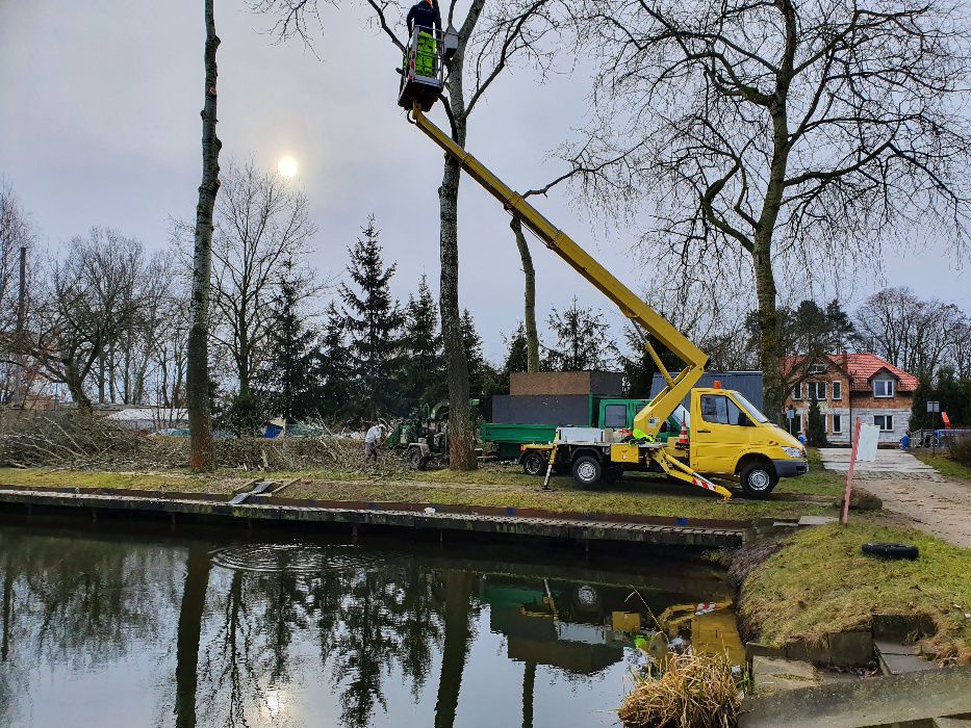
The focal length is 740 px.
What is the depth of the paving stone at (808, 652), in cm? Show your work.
Edge pixels: (787, 652), (830, 655)
Real size ≈ 35.9 cm
Size in pixels = √((830 - 787)² + (655 - 652)²) = 43 px
Depth = focal length · real size / size in pixels = 740 · 35.9 / 43 = 617.8 cm
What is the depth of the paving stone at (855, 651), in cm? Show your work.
Edge pixels: (831, 648), (874, 648)
Real size ≈ 34.5 cm
Size in pixels = 874 - 831 = 43 px
Depth = focal length · real size / size in pixels = 740 · 34.5 / 43 = 593.7 cm
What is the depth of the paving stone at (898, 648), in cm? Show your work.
Edge pixels: (875, 646), (916, 648)
Real size ≈ 32.1 cm
Size in pixels = √((916 - 875)² + (648 - 646)²) = 41 px
Depth = focal length · real size / size in pixels = 740 · 32.1 / 41 = 579.4 cm
